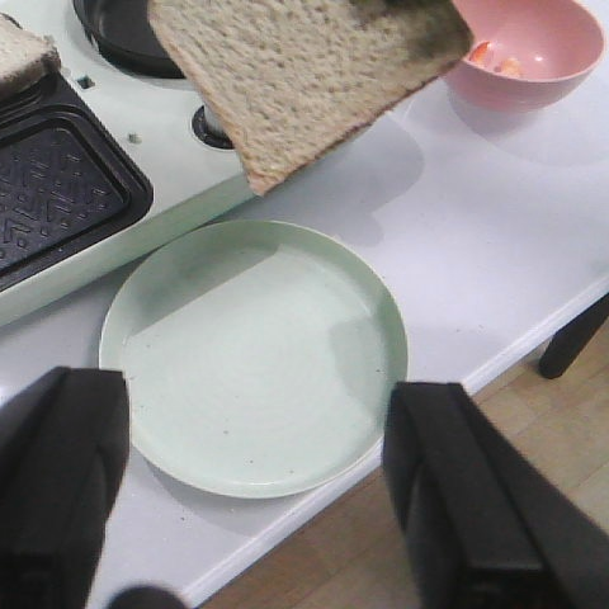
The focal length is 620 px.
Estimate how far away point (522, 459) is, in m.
0.088
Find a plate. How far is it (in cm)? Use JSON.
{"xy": [254, 336], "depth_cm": 39.2}
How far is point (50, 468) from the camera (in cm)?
8.7
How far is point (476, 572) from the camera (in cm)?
7.1
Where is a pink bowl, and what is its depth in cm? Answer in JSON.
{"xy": [556, 38], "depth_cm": 52.4}
